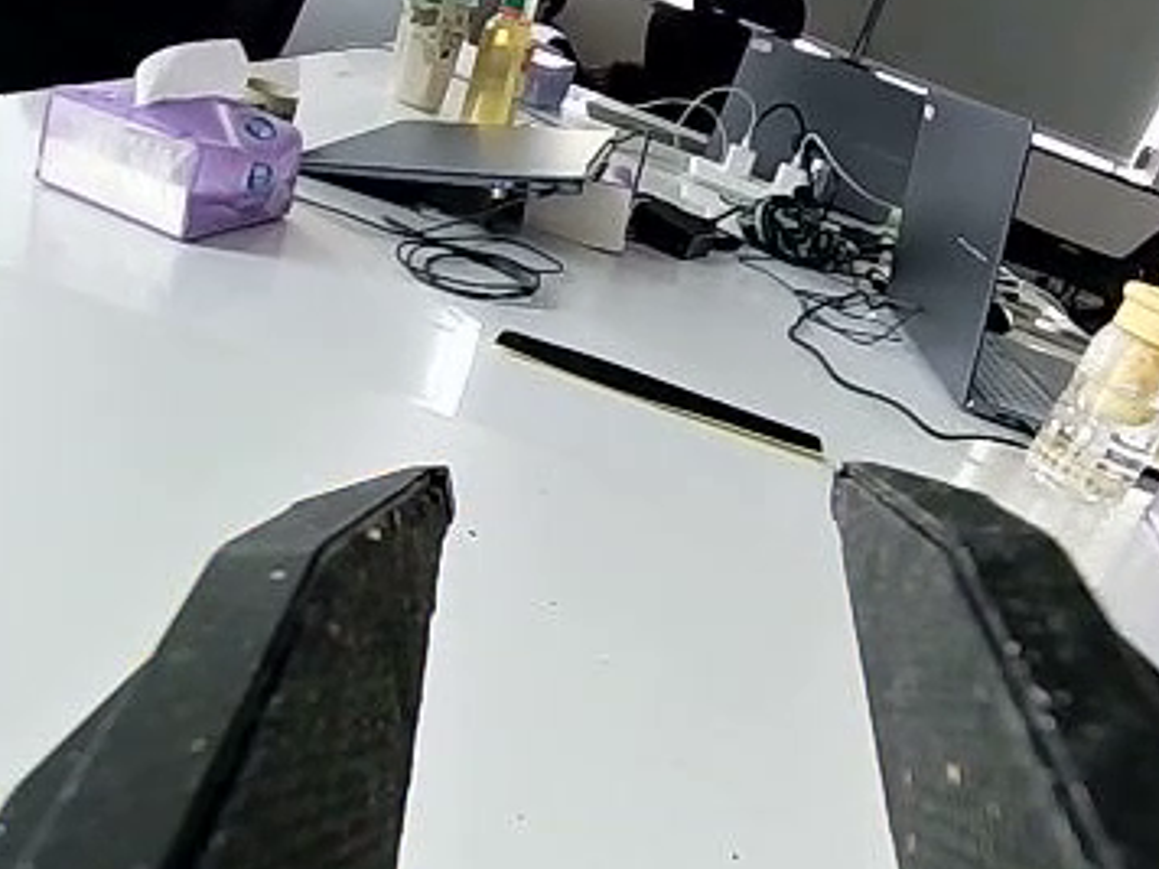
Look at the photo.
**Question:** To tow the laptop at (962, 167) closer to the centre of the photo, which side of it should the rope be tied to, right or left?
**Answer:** left

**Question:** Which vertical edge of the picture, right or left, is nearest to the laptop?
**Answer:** right

